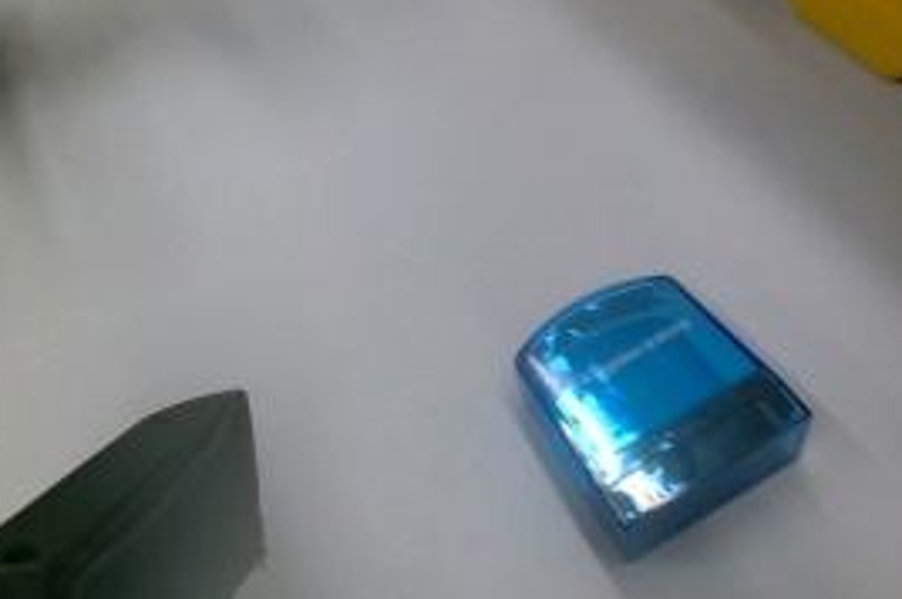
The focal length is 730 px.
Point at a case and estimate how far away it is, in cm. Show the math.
Location: (661, 415)
Edge pixels: (596, 293), (724, 498)
Span in the image = √((724 - 596)² + (498 - 293)²) = 242 px
Real span ≈ 5.9 cm
Distance = focal length · real span / span in the image = 730 · 5.9 / 242 = 17.8 cm
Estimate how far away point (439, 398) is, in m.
0.199
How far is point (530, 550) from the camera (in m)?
0.173
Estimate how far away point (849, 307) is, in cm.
19.6
